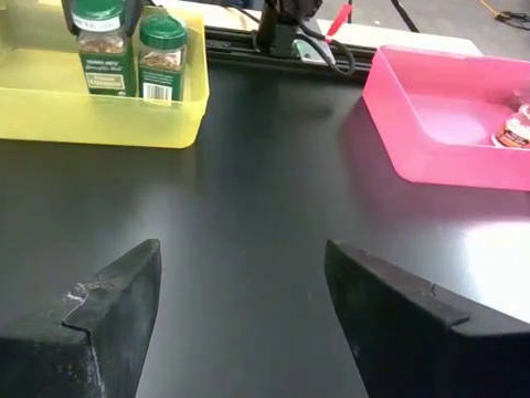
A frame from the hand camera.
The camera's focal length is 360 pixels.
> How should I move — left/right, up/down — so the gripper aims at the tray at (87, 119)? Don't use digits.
Thirteen centimetres left, then zero centimetres up.
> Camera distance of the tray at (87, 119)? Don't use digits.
Thirty-four centimetres.
